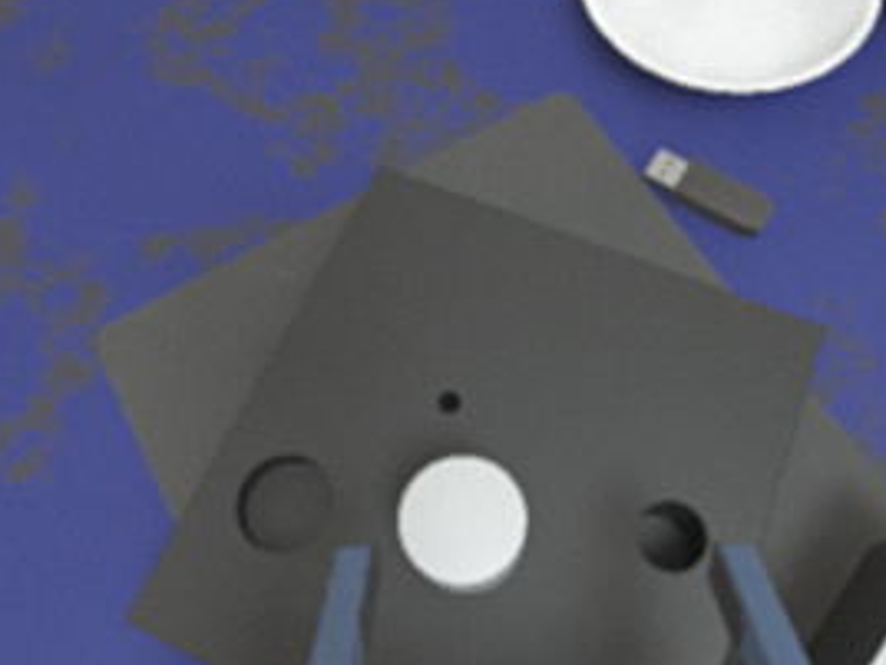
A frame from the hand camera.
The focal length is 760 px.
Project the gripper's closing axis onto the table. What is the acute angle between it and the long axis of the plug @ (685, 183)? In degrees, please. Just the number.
34
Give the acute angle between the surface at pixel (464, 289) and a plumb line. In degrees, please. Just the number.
90
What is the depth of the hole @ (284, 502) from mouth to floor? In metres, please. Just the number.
0.01
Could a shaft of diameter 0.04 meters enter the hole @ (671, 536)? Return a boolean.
false
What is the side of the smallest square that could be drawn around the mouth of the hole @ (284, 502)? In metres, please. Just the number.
0.03
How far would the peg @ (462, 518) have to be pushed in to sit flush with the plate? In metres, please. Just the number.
0.03
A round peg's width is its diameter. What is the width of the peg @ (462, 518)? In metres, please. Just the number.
0.03
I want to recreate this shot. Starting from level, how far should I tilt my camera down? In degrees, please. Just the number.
66
